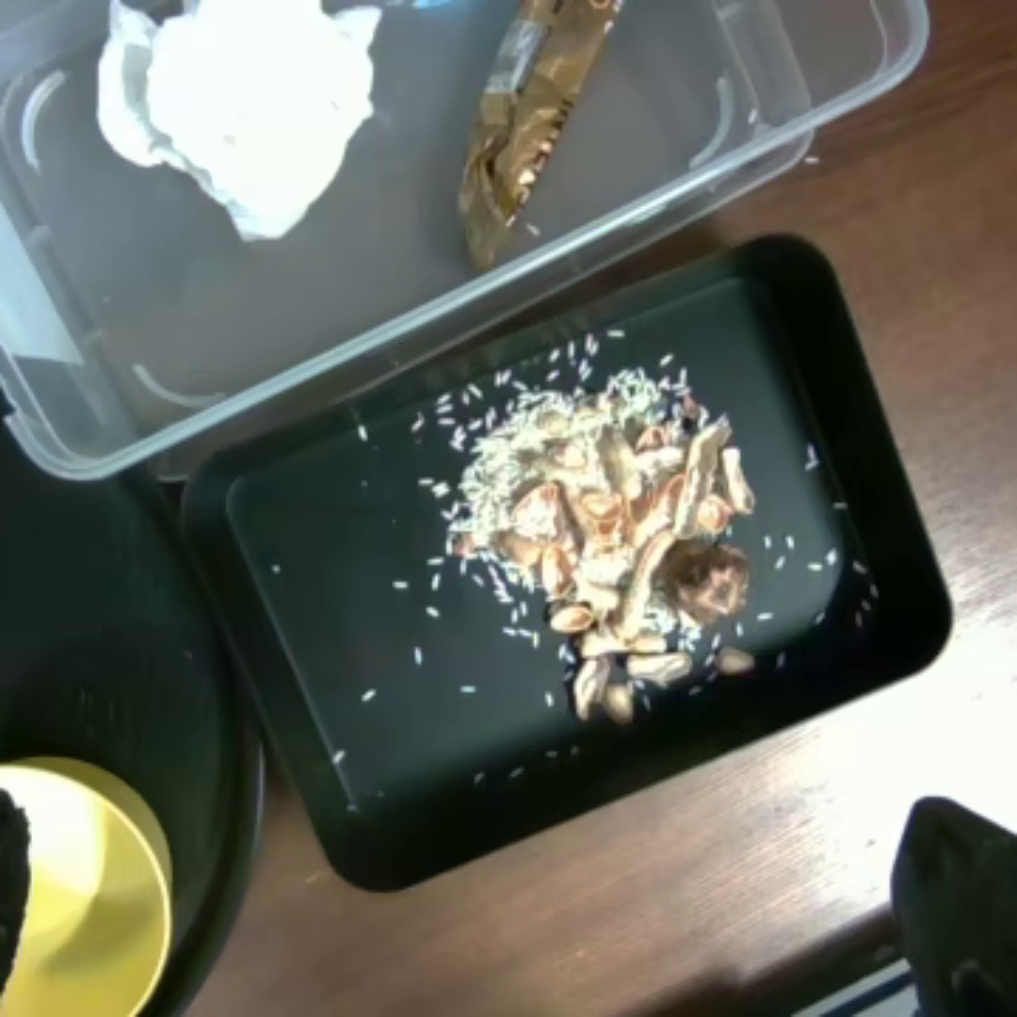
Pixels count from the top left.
Q1. From the viewpoint of the camera, is the yellow bowl seen at (103,871) to the right or left of the gold-brown wrapper?
A1. Left.

Q2. Is the black rectangular tray seen at (442,752) under 400 mm wide?
A2. Yes.

Q3. the move from the gold-brown wrapper seen at (524,103) to the black rectangular tray seen at (442,752) in camera left/right, up/down, forward/back? Measure in millimeters.
A3. Left by 32 mm, down by 264 mm and forward by 43 mm.

Q4. For the black rectangular tray seen at (442,752) to end up at the white tissue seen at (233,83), does it shift right or left?
A4. Left.

Q5. Determine whether the gold-brown wrapper is down or up from the yellow bowl seen at (103,871) in the image.
A5. Up.

Q6. Direction in the image for moving the white tissue to the black rectangular tray seen at (442,752)? Answer up or down.
A6. Down.

